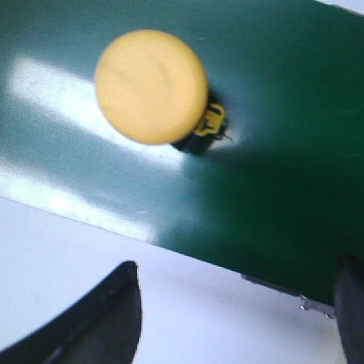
**What would you say the width of the yellow button at (149, 86) is? No need to be exact.**
about 4cm

**How far from the camera would you say the yellow button at (149, 86) is? No need to be exact.**
about 14cm

